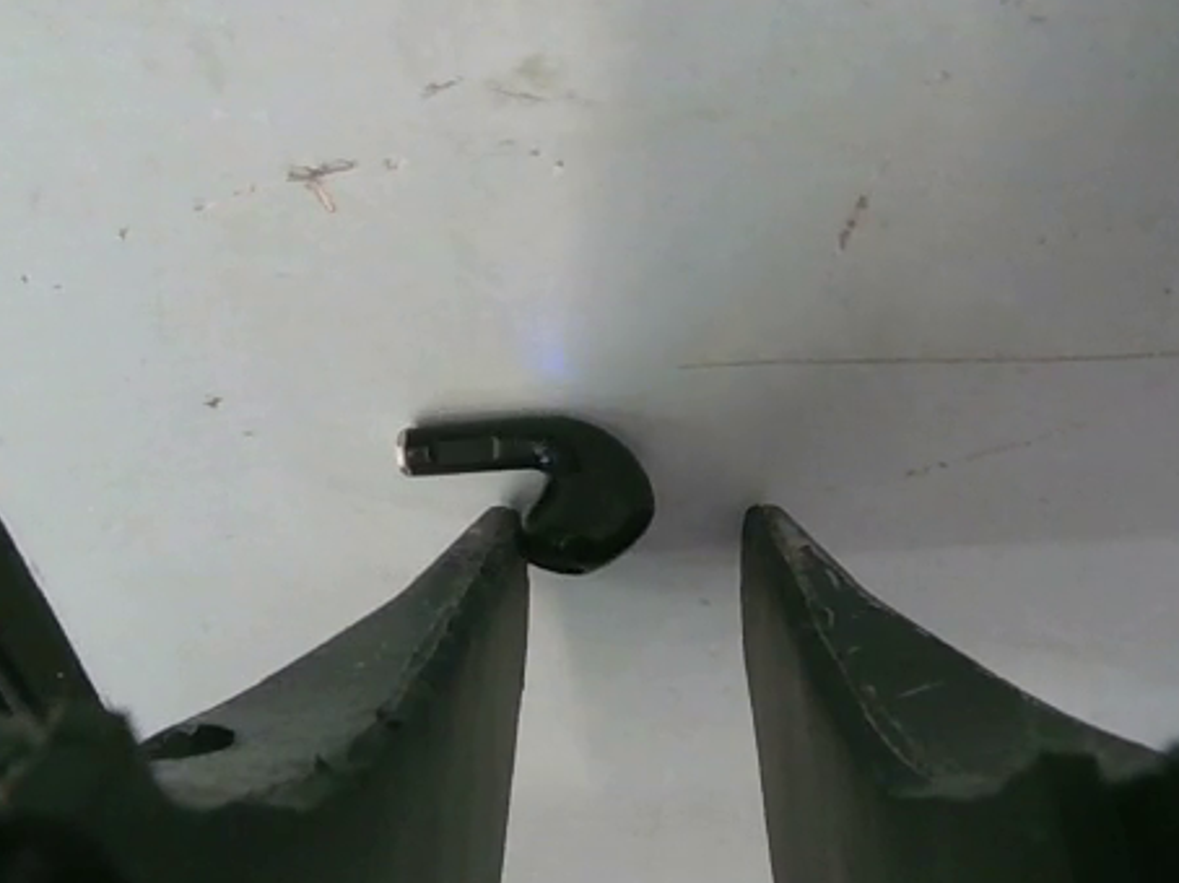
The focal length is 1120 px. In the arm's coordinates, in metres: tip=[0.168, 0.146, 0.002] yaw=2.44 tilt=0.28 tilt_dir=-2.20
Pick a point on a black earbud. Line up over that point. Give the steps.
Black earbud: at (590, 512)
Going straight down, the gripper lands at: (629, 525)
Error right in the image: about -0.005 m
Error up in the image: about 0.005 m
Image right, in the arm's axes = (cos(yaw), sin(yaw)) = (cos(2.44), sin(2.44)) = (-0.764, 0.645)
Image up, in the arm's axes = (-sin(yaw), cos(yaw)) = (-0.645, -0.764)
Move = error right * image right + error up * image up = -0.005 * (-0.764, 0.645) + 0.005 * (-0.645, -0.764) = (0.001, -0.007) m
Goal = tip + move = (0.168, 0.146) + (0.001, -0.007) = (0.169, 0.139) m
Length of the move = sqrt(0.001^2 + (-0.007)^2) = 0.007 m
Already lined up (within 0.02 m)? 0.007 < 0.02, so yes
